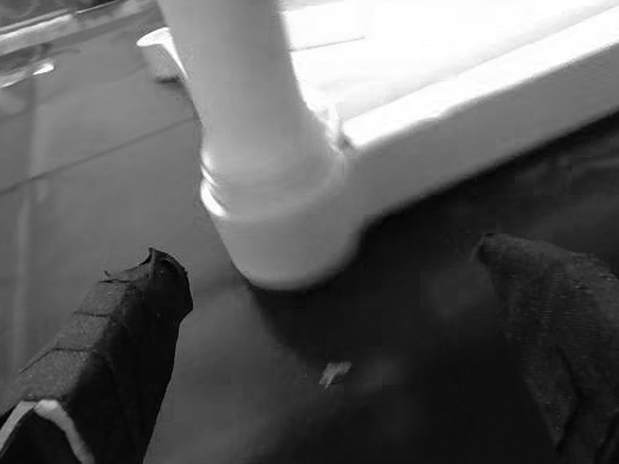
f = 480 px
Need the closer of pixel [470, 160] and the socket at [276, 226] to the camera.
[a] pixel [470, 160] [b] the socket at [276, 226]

b

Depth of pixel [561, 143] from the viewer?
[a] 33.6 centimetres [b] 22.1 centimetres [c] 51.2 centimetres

b

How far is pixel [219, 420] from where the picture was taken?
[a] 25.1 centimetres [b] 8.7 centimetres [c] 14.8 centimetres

c

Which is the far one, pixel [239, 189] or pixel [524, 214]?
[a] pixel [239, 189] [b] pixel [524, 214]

b

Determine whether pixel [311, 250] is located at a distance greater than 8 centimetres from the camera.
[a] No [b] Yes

b

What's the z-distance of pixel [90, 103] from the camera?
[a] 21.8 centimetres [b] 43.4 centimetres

b

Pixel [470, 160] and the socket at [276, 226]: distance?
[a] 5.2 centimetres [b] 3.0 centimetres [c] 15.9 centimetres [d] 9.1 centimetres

d

